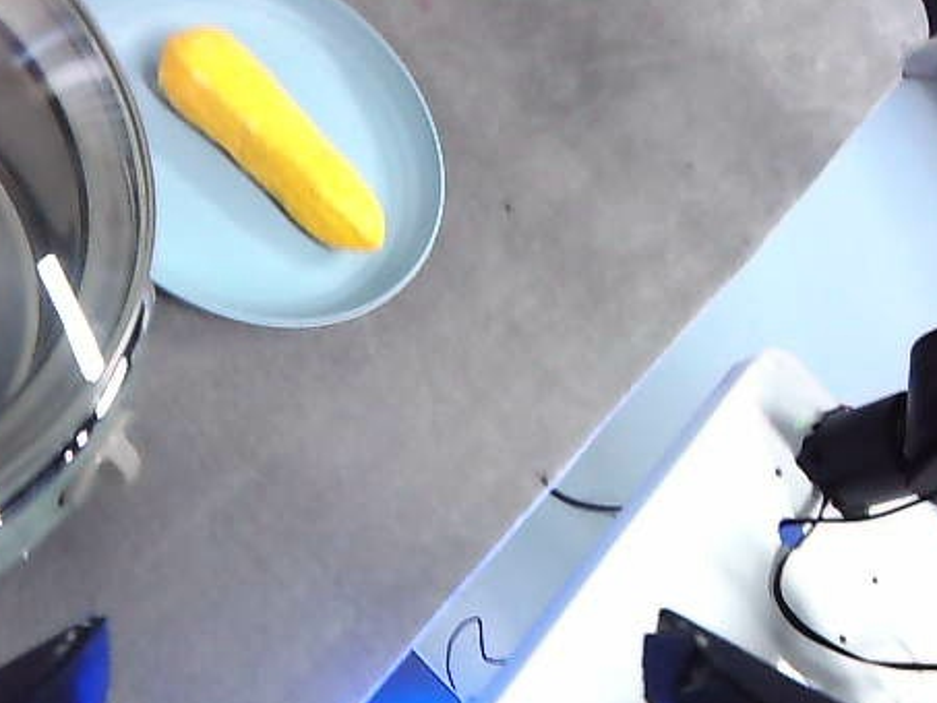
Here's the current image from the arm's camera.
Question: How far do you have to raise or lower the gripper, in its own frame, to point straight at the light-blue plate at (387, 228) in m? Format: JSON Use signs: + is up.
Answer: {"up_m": 0.011}

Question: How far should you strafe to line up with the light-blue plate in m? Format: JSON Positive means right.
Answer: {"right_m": 0.003}

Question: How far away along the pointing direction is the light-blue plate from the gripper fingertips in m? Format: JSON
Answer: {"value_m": 0.380}

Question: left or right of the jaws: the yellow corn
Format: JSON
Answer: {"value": "left"}

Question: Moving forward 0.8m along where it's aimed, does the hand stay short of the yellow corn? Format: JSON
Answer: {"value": false}

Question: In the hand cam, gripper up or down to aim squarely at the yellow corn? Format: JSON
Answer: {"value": "up"}

